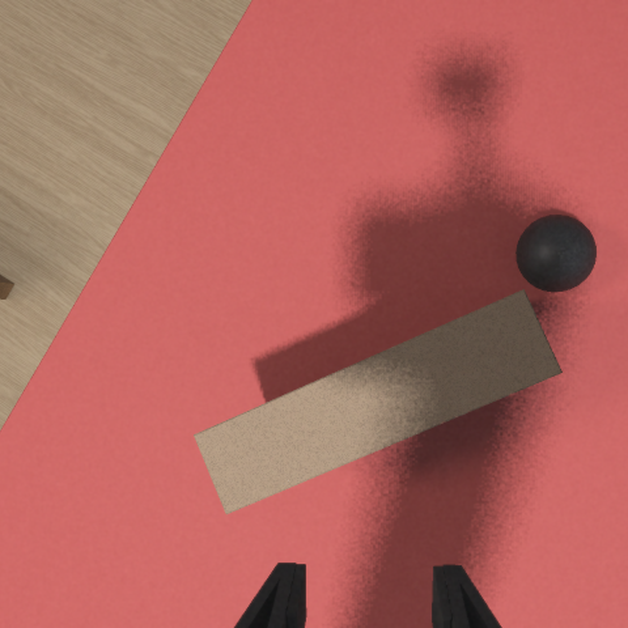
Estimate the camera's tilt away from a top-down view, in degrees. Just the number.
12

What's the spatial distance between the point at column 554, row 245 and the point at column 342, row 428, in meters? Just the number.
0.199

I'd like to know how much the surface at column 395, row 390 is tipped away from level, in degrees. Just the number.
0

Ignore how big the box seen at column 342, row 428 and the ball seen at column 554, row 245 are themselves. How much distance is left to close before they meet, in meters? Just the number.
0.022

